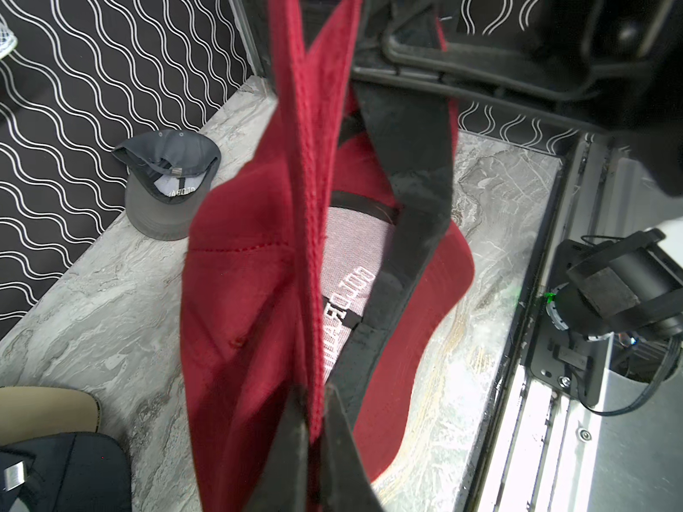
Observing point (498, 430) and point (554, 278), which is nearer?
point (498, 430)

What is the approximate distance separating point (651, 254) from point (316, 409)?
0.351 m

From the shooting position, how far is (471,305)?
16.80 inches

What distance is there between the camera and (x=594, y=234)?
0.455 meters

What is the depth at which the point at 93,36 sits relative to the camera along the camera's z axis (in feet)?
1.381

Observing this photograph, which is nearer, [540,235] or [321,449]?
[321,449]

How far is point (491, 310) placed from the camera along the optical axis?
16.63 inches

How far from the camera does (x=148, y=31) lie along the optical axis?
1.606 ft

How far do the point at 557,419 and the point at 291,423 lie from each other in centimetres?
41.2

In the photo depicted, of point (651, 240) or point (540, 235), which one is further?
point (540, 235)

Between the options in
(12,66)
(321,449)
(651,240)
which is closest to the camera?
(321,449)

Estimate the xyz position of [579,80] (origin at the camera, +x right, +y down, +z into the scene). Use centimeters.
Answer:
(6.4, -4.4, 8.1)

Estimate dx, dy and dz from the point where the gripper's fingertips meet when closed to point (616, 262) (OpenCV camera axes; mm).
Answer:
(263, -41, 194)

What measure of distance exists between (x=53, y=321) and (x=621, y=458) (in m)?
0.813

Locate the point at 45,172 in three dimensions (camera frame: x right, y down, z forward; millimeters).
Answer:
(-502, -132, 435)

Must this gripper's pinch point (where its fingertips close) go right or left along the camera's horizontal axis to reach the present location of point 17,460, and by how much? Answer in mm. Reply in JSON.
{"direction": "left", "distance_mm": 334}

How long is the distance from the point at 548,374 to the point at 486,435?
0.335 feet

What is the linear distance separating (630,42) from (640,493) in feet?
1.470

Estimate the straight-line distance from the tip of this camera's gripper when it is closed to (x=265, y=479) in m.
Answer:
0.037

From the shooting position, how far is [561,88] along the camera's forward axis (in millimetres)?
83

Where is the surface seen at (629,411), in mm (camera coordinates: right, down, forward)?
(321, 164, 362)

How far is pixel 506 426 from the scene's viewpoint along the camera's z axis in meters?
0.366

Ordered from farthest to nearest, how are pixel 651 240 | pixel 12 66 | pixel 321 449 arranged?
pixel 12 66, pixel 651 240, pixel 321 449

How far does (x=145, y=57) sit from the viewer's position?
1.646 feet

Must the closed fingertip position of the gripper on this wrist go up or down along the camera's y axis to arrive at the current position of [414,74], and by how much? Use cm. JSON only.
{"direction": "up", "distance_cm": 9.6}

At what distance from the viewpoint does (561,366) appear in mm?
380

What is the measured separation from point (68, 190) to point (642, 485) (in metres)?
0.885
